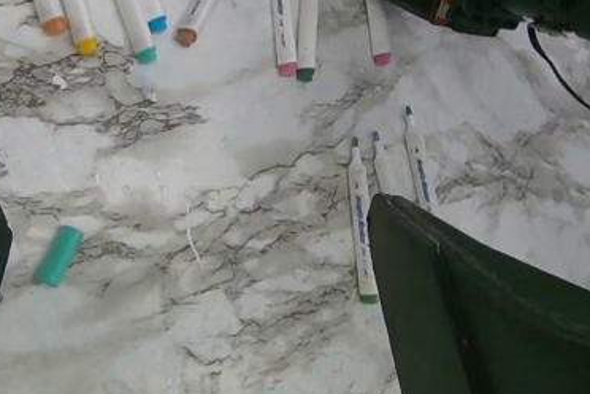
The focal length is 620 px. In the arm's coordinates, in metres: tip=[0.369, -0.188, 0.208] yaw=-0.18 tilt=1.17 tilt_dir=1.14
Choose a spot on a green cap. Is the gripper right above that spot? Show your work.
Green cap: pixel (68, 239)
Going straight down, the gripper lands at: (6, 245)
Offset right in the image ~ 0.029 m
Offset up in the image ~ 0.004 m
Image right, in the arm's axes = (cos(yaw), sin(yaw)) = (cos(-0.18), sin(-0.18)) = (0.984, -0.179)
Image up, in the arm's axes = (-sin(yaw), cos(yaw)) = (0.179, 0.984)
Move = offset right * image right + offset up * image up = 0.029 * (0.984, -0.179) + 0.004 * (0.179, 0.984) = (0.029, -0.001) m
Goal = tip + move = (0.369, -0.188) + (0.029, -0.001) = (0.398, -0.189) m
Length of the move = sqrt(0.029**2 + (-0.001)**2) = 0.029 m
Lined up (within 0.02 m)? 0.029 >= 0.02, so no
